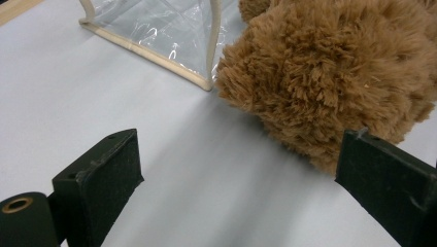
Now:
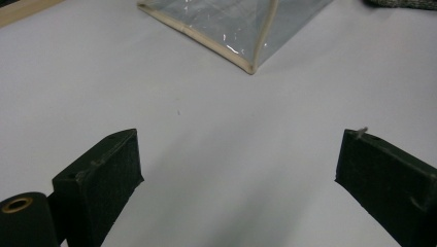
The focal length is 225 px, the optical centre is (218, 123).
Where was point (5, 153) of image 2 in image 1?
out of view
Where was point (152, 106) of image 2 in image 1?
hidden
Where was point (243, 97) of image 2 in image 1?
[199, 120]
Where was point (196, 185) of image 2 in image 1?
[151, 232]
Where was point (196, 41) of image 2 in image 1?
[146, 59]
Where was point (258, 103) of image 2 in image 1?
[215, 125]
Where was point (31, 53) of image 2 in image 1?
out of view
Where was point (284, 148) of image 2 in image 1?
[245, 175]
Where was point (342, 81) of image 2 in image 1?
hidden
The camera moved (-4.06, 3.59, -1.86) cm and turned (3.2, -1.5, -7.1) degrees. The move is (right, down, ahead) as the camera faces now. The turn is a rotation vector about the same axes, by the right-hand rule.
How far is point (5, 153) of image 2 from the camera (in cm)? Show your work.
Match in image 1: out of view, so can't triangulate
Estimated depth ~ 20.0 cm
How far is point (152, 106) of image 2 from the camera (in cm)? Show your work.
Match in image 1: hidden, so can't triangulate
Estimated depth ~ 23.4 cm
